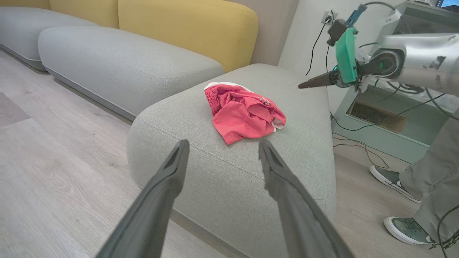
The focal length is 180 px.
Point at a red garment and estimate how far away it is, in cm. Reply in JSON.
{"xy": [249, 116], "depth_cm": 41.2}
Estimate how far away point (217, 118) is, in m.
0.436
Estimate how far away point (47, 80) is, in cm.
118.9
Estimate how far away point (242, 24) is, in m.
1.069
